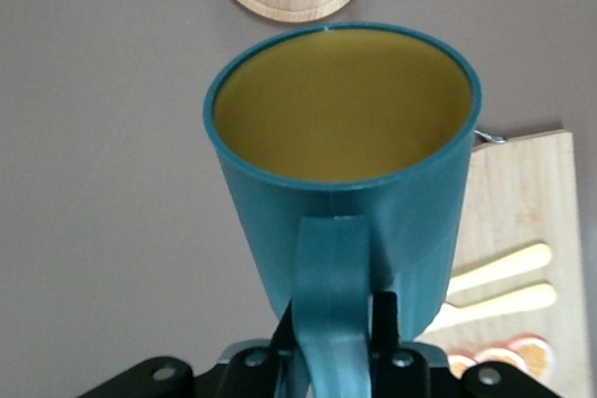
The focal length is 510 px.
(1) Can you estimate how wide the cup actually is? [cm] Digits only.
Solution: 6.8
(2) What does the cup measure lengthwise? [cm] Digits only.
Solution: 11.3
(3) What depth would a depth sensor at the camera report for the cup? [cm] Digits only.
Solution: 20.2
